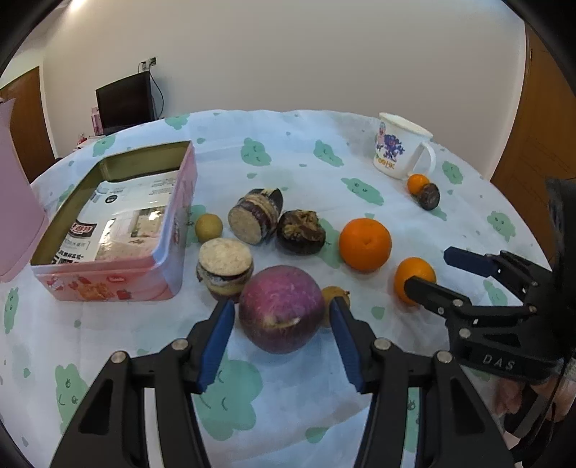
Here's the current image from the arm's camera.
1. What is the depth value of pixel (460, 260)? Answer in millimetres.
The depth is 155 mm.
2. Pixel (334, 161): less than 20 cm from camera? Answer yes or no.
no
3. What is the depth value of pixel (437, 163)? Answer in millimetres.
The depth is 350 mm.
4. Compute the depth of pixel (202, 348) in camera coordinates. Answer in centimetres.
Its depth is about 7.3 cm.
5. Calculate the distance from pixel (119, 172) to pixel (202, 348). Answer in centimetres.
I'd say 30.5 cm.
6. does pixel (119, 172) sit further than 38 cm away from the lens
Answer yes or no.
no
